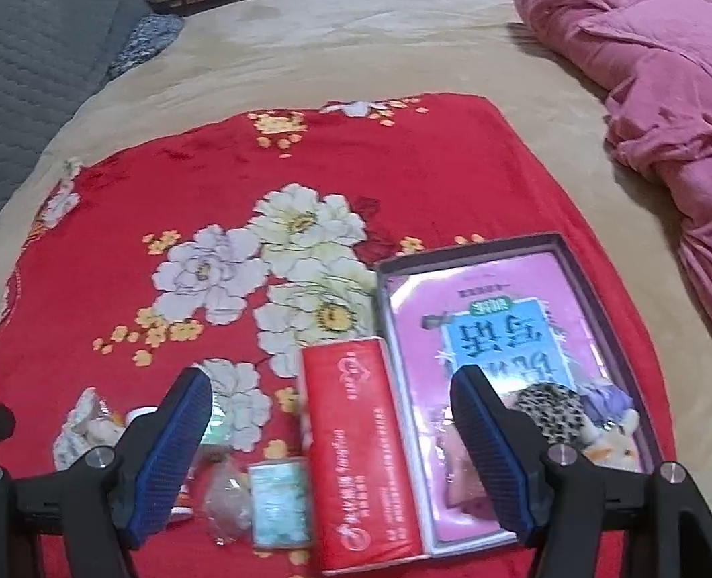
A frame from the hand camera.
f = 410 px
Relative to the camera, the spot at pixel (625,395) sits at a depth of 302 millimeters.
The spot at pixel (139,437) sits 83 millimeters from the camera.
Measured from the camera, the spot at pixel (522,359) is 386 millimeters away.
